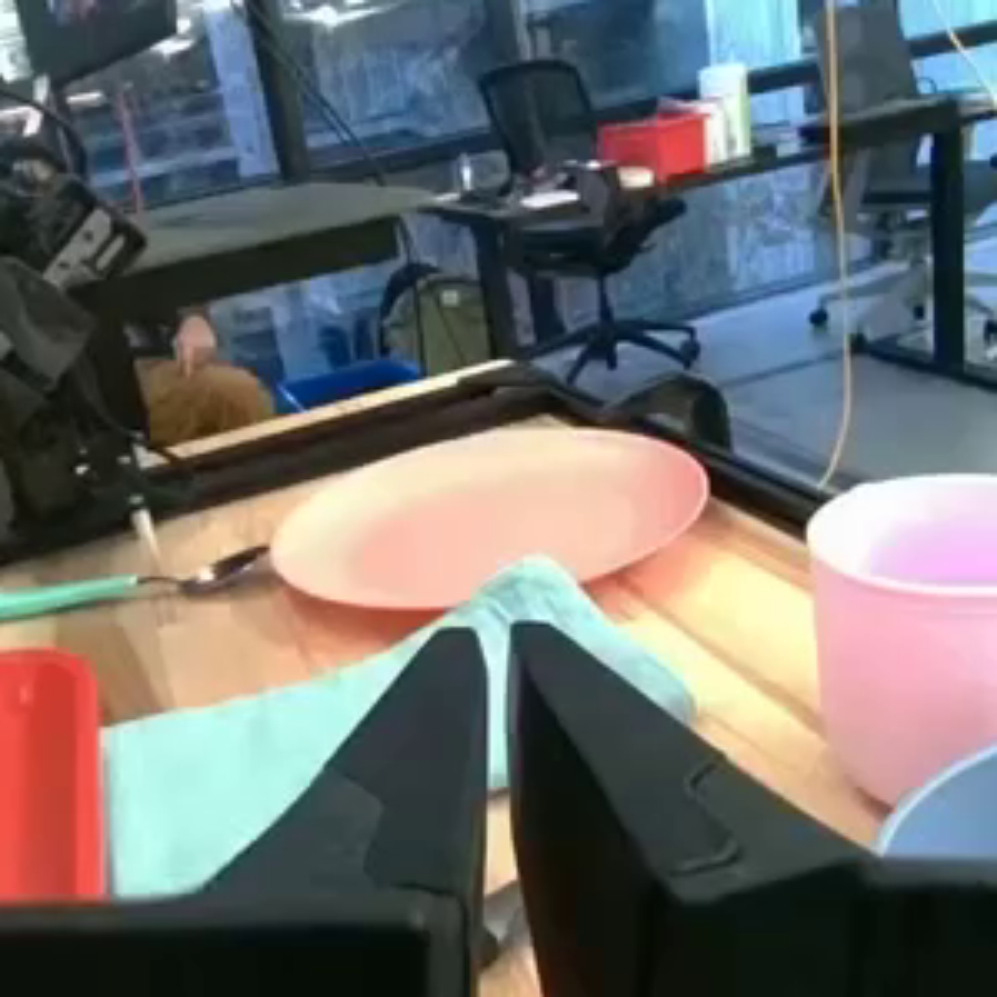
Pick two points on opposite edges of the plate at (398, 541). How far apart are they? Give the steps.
Real span ≈ 24.8 cm
Opposite edges: (273, 557), (705, 474)
Apparent span = √((705 - 273)² + (557 - 474)²) = 440 px
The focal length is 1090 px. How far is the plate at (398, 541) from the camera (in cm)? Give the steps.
Depth = focal length × real span / apparent span = 1090 × 24.8 / 440 = 61.4 cm
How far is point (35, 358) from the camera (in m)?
0.52
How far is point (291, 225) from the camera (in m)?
1.19
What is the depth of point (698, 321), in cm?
435.8
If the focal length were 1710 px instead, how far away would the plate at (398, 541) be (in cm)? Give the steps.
Depth = focal length × real span / apparent span = 1710 × 24.8 / 440 = 96.4 cm
